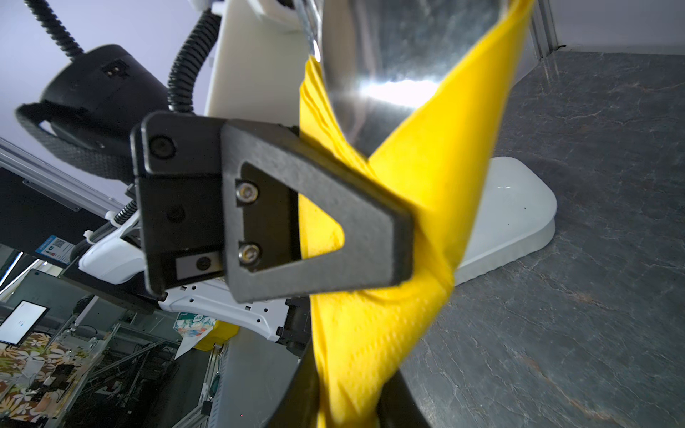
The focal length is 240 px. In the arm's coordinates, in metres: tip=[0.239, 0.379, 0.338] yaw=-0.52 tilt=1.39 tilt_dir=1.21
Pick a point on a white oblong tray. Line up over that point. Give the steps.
White oblong tray: at (514, 216)
Spot straight below the gripper: (343, 343)
Gap right in the picture ≈ 0.108 m
Gap up in the picture ≈ 0.258 m
Picture right, in the arm's axes = (cos(yaw), sin(yaw)) = (cos(-0.52), sin(-0.52)) = (0.868, -0.497)
Picture up, in the arm's axes = (-sin(yaw), cos(yaw)) = (0.497, 0.868)
Move = gap right * picture right + gap up * picture up = 0.108 * (0.868, -0.497) + 0.258 * (0.497, 0.868) = (0.222, 0.170) m
Goal = tip + move = (0.239, 0.379) + (0.222, 0.170) = (0.461, 0.549) m
Length of the move = sqrt(0.222^2 + 0.170^2) = 0.280 m
Lined up already (within 0.02 m)? 0.280 >= 0.02, so no
